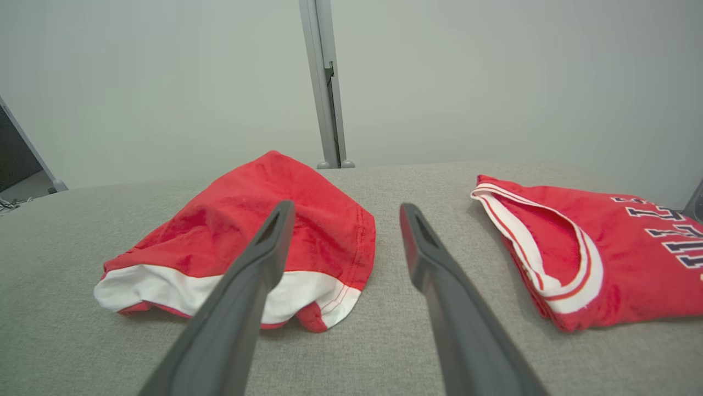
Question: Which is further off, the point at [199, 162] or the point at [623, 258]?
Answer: the point at [199, 162]

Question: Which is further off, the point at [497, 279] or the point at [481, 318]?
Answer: the point at [497, 279]

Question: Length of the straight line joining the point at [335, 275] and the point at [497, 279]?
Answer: about 14.2 centimetres

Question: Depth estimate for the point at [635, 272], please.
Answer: about 20.6 centimetres

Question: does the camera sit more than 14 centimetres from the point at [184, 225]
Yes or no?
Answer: yes

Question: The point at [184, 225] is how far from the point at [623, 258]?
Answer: about 38.5 centimetres

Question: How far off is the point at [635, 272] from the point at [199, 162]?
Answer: about 92.6 centimetres

